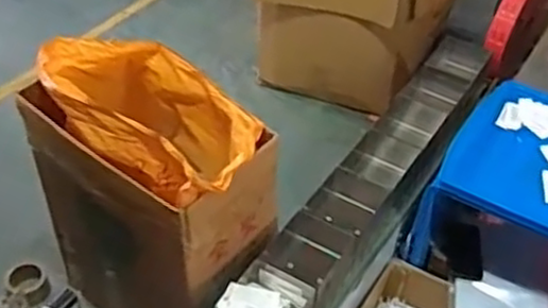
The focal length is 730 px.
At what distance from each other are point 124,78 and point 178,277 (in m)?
0.502

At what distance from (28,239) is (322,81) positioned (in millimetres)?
971

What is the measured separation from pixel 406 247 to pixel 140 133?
2.332 ft

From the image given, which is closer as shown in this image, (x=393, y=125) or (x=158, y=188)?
(x=158, y=188)

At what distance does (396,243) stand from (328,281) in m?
0.290

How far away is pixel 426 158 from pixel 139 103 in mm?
651

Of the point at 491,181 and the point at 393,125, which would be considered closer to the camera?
the point at 491,181

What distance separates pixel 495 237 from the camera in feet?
5.503

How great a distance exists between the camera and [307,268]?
4.822ft

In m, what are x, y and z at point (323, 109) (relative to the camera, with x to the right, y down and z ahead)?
(0.153, -0.137, 2.275)

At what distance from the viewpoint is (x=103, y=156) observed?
1.298 metres

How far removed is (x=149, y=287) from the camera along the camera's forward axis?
1433 millimetres

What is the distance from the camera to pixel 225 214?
51.19 inches

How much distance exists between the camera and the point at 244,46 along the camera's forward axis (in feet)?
7.628

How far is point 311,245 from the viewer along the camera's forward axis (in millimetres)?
1481

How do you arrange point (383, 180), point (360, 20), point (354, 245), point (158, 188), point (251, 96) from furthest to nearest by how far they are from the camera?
point (251, 96) > point (360, 20) > point (383, 180) > point (354, 245) > point (158, 188)

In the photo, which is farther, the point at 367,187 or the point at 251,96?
the point at 251,96

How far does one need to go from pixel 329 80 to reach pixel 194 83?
852mm

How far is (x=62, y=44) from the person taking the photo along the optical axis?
1.475 m

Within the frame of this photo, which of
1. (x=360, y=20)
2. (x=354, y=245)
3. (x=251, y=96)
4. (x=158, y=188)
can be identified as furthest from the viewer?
(x=251, y=96)

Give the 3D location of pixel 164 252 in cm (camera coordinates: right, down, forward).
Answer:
(-20.4, 18.2, 136.2)

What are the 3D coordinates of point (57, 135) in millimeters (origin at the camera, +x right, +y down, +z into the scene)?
(-427, -37, 1455)

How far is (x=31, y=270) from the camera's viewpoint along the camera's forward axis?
176.0 cm
